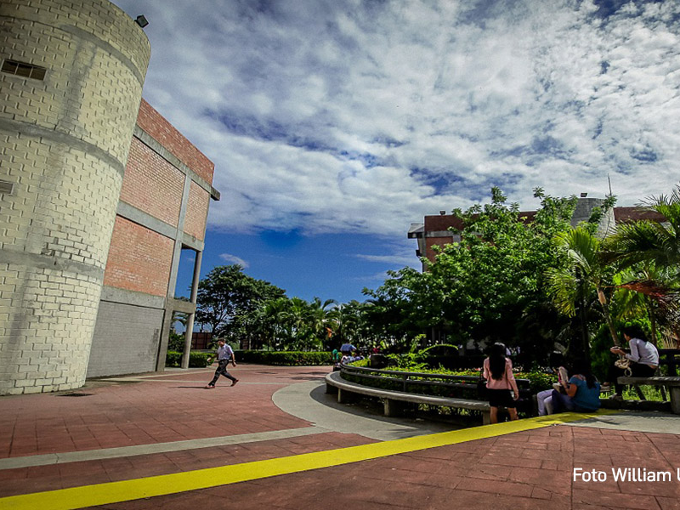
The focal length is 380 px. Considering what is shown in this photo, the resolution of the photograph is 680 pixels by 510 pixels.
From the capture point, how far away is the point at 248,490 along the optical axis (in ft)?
9.45

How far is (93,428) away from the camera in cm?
614

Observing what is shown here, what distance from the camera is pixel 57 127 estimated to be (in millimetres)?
11541

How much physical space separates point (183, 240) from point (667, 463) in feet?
67.2

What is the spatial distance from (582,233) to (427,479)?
7.90 m

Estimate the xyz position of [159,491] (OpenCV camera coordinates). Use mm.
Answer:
(-1305, 1745, 2962)

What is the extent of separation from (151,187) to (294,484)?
17.4m

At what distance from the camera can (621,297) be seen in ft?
27.6

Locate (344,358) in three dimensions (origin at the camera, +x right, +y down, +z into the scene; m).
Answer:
(0.29, 4.10, 15.24)

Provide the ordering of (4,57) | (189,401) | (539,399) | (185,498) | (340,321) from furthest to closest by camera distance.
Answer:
(340,321) → (4,57) → (189,401) → (539,399) → (185,498)

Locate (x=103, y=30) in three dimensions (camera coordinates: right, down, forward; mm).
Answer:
(-7323, -7055, 12824)

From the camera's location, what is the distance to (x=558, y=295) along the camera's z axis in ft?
28.8

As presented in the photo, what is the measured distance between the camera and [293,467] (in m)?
3.39

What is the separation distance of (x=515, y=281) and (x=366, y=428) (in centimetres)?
1065

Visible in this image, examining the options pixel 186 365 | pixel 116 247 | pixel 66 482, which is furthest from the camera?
pixel 186 365

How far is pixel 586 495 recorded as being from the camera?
2.33 metres

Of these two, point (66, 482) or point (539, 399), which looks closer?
point (66, 482)

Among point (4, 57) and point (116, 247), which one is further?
point (116, 247)

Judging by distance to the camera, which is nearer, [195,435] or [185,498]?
[185,498]

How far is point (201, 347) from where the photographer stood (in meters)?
53.3

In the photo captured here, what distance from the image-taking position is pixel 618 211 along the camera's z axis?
1228 inches

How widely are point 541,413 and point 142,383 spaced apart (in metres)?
12.5

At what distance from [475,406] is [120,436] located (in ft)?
16.4
